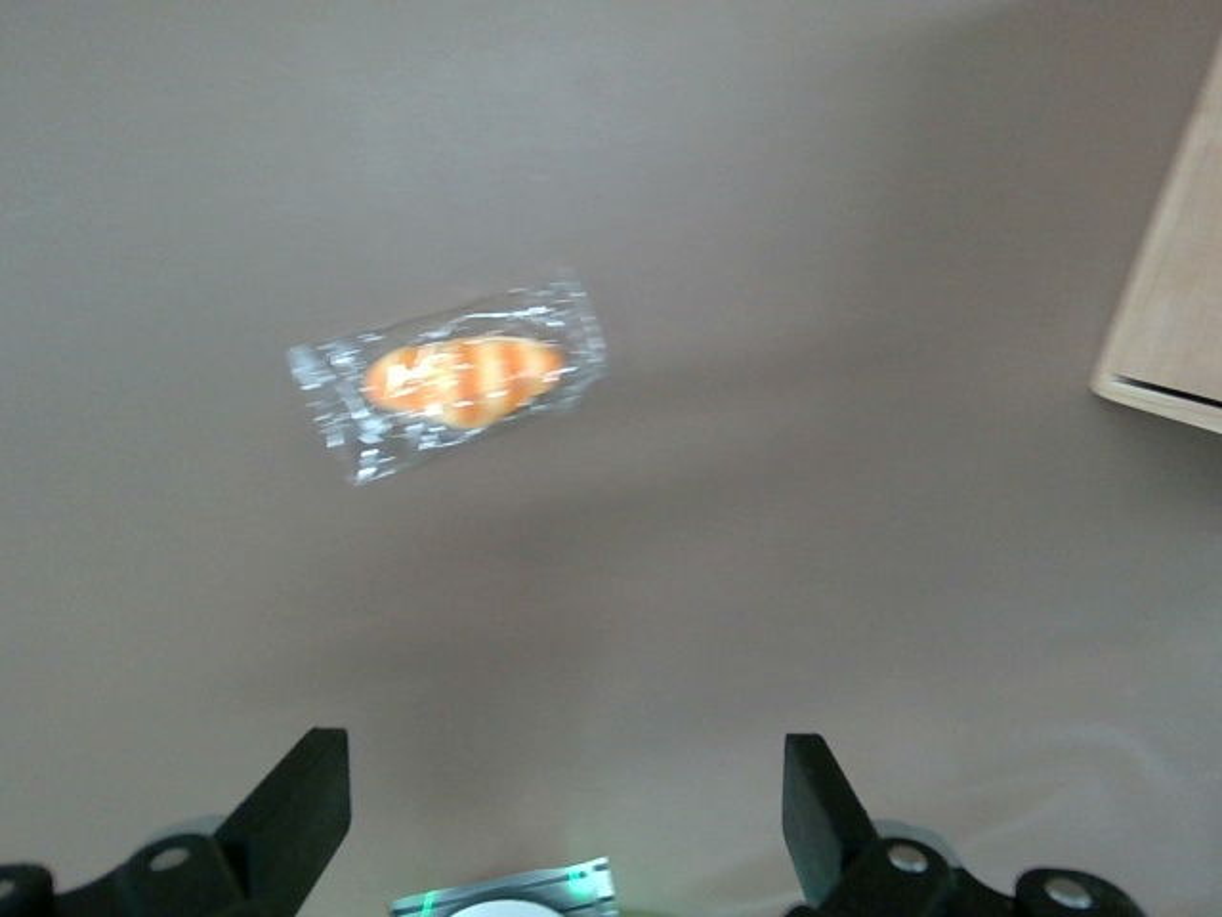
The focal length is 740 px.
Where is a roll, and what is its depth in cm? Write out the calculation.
Pixel: (455, 379)
Endpoints: (315, 419), (603, 342)
Apparent size = √((603 − 315)² + (419 − 342)²) = 298 px
Real size ≈ 19.7 cm
Distance = focal length × real size ÷ apparent size = 740 × 19.7 ÷ 298 = 48.9 cm
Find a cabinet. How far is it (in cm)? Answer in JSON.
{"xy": [1169, 287], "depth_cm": 50.3}
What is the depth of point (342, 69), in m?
0.429
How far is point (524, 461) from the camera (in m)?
0.512
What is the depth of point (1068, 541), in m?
0.582
